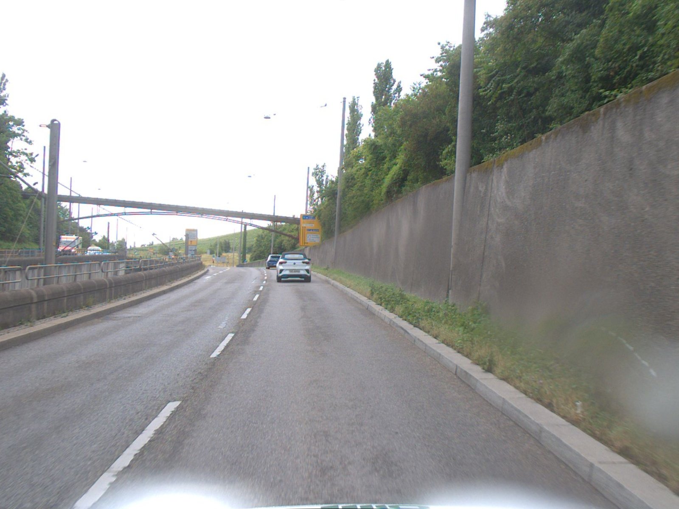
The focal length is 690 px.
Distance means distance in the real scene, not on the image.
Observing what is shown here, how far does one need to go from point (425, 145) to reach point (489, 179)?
44.6 ft

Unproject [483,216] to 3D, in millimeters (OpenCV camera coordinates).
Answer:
(2968, -747, 14072)

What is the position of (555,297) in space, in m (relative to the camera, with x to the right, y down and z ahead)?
(3.04, 0.58, 9.64)

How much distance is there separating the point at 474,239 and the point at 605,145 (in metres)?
6.08

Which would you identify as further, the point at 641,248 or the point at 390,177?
the point at 390,177

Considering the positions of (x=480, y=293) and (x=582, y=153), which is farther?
(x=480, y=293)

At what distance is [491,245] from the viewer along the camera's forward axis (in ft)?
43.6

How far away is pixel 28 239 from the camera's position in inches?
3111

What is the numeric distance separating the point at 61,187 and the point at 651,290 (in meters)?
13.1

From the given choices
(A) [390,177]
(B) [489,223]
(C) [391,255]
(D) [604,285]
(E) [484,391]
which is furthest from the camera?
(A) [390,177]

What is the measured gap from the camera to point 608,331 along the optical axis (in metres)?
7.92

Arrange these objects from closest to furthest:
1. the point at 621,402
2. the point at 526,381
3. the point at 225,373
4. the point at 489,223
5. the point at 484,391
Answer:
the point at 621,402 → the point at 526,381 → the point at 484,391 → the point at 225,373 → the point at 489,223

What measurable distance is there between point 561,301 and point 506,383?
237 cm

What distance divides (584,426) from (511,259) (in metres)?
6.44

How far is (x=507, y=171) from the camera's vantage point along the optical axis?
12.8 m

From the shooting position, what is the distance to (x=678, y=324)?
6.51 m

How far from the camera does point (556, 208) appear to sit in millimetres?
10057

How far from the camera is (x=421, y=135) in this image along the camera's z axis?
983 inches

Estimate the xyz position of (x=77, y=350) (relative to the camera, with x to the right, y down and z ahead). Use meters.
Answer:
(-4.13, 1.44, 10.78)

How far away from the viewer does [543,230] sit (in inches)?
412

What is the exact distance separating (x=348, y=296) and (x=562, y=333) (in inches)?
621

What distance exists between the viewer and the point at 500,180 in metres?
13.2

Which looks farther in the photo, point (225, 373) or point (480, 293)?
point (480, 293)
